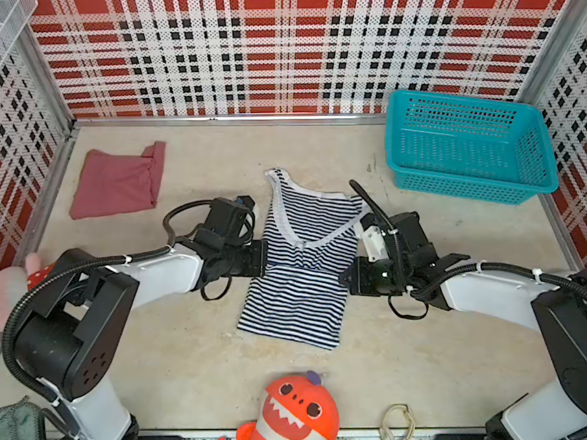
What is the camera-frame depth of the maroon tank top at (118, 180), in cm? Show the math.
Edge pixels: (75, 184), (162, 175)
Physical span ≈ 20.1 cm
Span in the image = √((162 − 75)² + (184 − 175)²) = 87 px
Focal length ≈ 480 px
Distance = focal length × physical span ÷ span in the image = 480 × 20.1 ÷ 87 = 110.9 cm
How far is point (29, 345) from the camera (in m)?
0.48
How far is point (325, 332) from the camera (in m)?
0.86
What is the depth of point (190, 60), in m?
1.16
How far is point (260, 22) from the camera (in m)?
1.07
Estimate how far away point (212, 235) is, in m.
0.76
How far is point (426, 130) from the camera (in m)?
1.21
